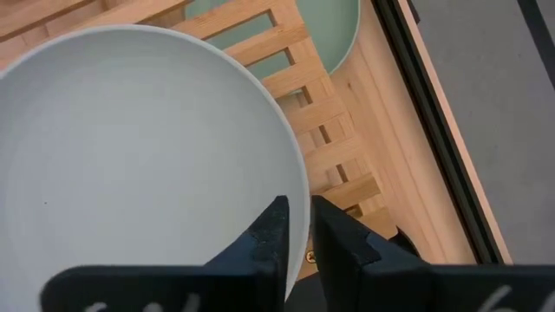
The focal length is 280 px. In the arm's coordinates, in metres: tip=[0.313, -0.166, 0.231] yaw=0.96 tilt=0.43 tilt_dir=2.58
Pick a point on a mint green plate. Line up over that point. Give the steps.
Mint green plate: pixel (330, 16)
Spot straight below the gripper: (297, 198)
Gap right in the image ≈ 0.048 m
Gap up in the image ≈ 0.200 m
Image right, in the arm's axes = (cos(yaw), sin(yaw)) = (cos(0.96), sin(0.96)) = (0.574, 0.819)
Image up, in the arm's axes = (-sin(yaw), cos(yaw)) = (-0.819, 0.574)
Move = gap right × image right + gap up × image up = 0.048 × (0.574, 0.819) + 0.200 × (-0.819, 0.574) = (-0.136, 0.154) m
New position = tip + move = (0.313, -0.166) + (-0.136, 0.154) = (0.177, -0.012) m
Length of the move = √((-0.136)² + 0.154²) = 0.205 m
Lined up before the move (within 0.02 m)? 0.205 ≥ 0.02, so no
